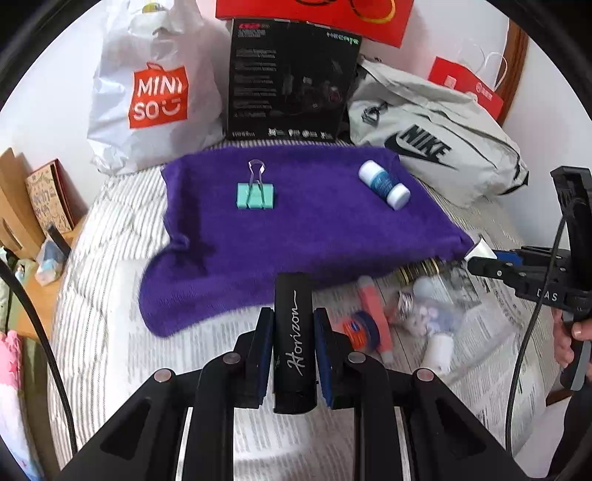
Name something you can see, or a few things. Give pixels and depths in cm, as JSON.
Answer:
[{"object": "blue label", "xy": [385, 185], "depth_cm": 28.4}, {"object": "black box", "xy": [292, 81], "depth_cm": 29.3}, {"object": "grey Nike bag", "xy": [437, 148], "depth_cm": 30.9}, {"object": "black tube", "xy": [294, 333], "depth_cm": 11.1}, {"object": "blue-and-orange tin", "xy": [361, 329], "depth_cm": 17.1}, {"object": "orange tube", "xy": [374, 315], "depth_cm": 19.1}]

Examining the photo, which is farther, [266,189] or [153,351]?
[266,189]

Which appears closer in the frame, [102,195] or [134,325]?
[134,325]

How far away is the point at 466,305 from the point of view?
22.0cm

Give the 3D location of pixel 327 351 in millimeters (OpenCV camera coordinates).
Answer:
(13, 36, 80)

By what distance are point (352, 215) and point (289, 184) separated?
9.2 centimetres

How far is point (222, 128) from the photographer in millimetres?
345

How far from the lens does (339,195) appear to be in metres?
0.297

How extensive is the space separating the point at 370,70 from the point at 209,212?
35.5cm

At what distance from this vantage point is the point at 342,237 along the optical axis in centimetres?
25.0

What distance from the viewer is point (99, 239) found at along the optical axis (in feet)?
0.692

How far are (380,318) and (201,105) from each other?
356 mm

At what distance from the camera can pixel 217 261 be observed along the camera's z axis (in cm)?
21.2

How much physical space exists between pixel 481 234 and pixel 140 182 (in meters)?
0.573

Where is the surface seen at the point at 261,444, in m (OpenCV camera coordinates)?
(-0.023, 0.137, 0.123)

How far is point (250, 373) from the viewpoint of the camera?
7.1 centimetres

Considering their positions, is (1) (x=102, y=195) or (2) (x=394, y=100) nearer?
(1) (x=102, y=195)

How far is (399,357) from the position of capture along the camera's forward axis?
179mm
